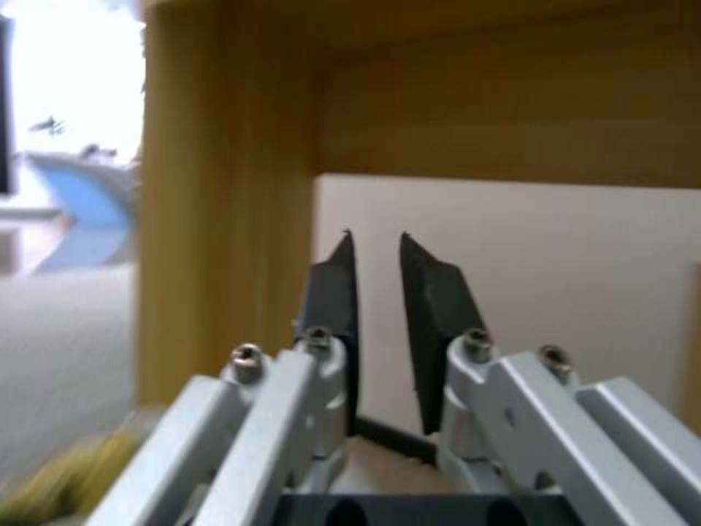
farther of the spot at pixel x=375, y=370 and the spot at pixel x=570, y=295 = The spot at pixel x=375, y=370
camera depth of the spot at pixel x=591, y=231 = 0.790 m
distance camera to the spot at pixel x=213, y=306 = 0.594 m
